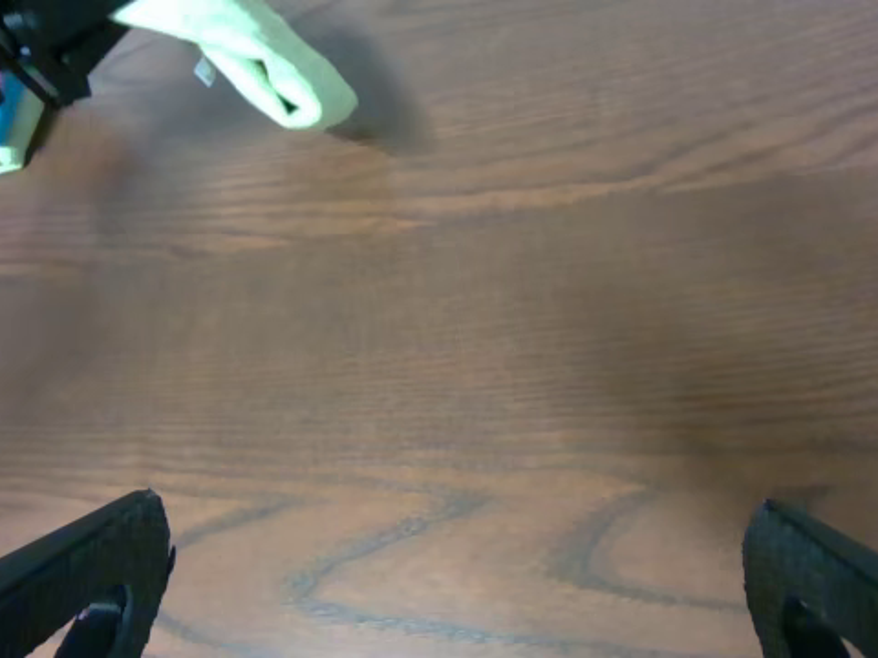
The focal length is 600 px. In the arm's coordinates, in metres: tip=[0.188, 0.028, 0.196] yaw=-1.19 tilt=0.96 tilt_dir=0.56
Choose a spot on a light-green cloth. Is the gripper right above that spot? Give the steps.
Light-green cloth: at (291, 83)
Spot straight below the gripper: (565, 617)
Offset right in the picture: about -0.115 m
Offset up in the picture: about 0.259 m
Picture right, in the arm's axes = (cos(yaw), sin(yaw)) = (cos(-1.19), sin(-1.19)) = (0.372, -0.928)
Picture up, in the arm's axes = (-sin(yaw), cos(yaw)) = (0.928, 0.372)
Move = offset right * picture right + offset up * picture up = -0.115 * (0.372, -0.928) + 0.259 * (0.928, 0.372) = (0.198, 0.203) m
Target = tip + move = (0.188, 0.028) + (0.198, 0.203) = (0.386, 0.231) m
Length of the move = sqrt(0.198^2 + 0.203^2) = 0.284 m
Lined up (within 0.02 m)? 0.284 >= 0.02, so no
